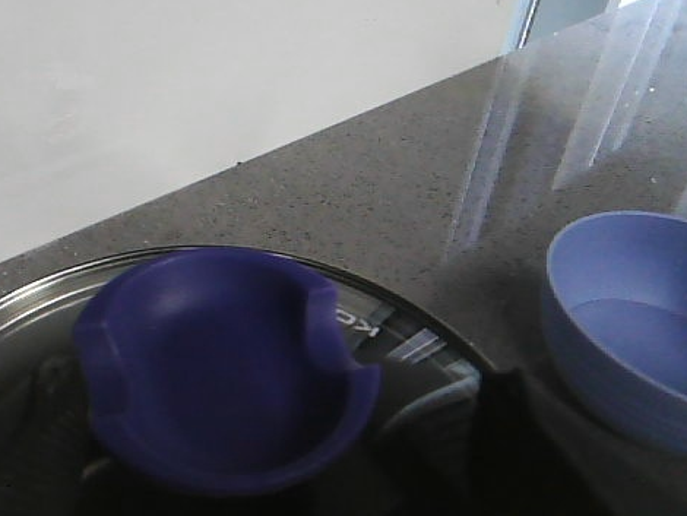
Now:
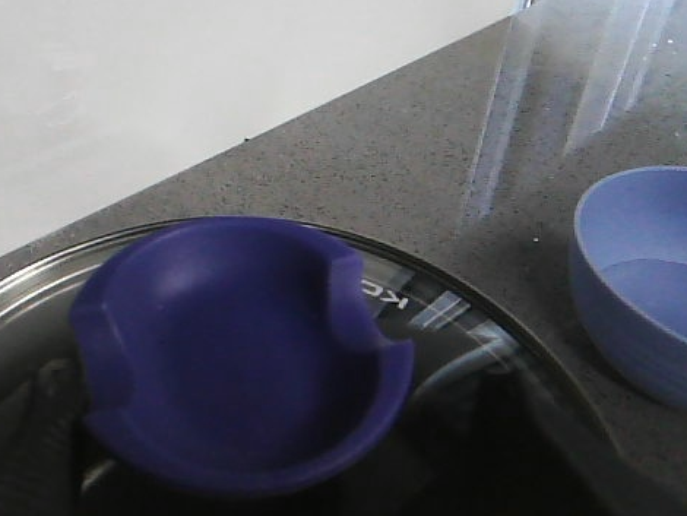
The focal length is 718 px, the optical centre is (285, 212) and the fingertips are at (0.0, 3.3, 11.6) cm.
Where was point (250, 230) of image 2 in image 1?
[238, 261]
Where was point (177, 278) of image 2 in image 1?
[171, 302]
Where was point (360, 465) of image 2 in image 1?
[328, 475]
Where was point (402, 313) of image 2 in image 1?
[380, 345]
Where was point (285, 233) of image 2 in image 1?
[268, 265]
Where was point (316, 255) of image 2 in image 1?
[295, 285]
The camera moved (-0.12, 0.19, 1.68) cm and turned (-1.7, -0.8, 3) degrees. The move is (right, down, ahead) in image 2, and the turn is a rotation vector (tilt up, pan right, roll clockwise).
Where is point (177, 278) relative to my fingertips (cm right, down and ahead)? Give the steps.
In image 1: (171, 302)
Lens distortion: small
With the camera's turn undone = (171, 302) rotated by (1.7, 0.8, -3) degrees = (186, 286)
Parallax in x = 186 - 177 = 9 px, too small to triangulate
Depth ≈ 13.8 cm
Right of the camera = (x - centre x) · depth / focal length = (177 - 285) · 13.8 / 718 = -2.1 cm
Down from the camera = (y - centre y) · depth / focal length = (278 - 212) · 13.8 / 718 = 1.3 cm
From the fingertips = (right, down, depth) - fingertips = (-2.1, 1.3, 13.8) - (0.0, 3.3, 11.6) = (-2.1, -2.0, 2.2) cm
Between the fingers? no
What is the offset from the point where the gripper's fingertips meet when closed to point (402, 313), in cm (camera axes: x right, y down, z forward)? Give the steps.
In image 1: (380, 345)
Lens distortion: small, but there's too little parallax to triangulate reliably
Depth ≈ 20.1 cm
Right of the camera = (x - centre x) · depth / focal length = (402 - 285) · 20.1 / 718 = 3.3 cm
Down from the camera = (y - centre y) · depth / focal length = (313 - 212) · 20.1 / 718 = 2.8 cm
From the fingertips = (right, down, depth) - fingertips = (3.3, 2.8, 20.1) - (0.0, 3.3, 11.6) = (3.3, -0.5, 8.5) cm
Between the fingers? no
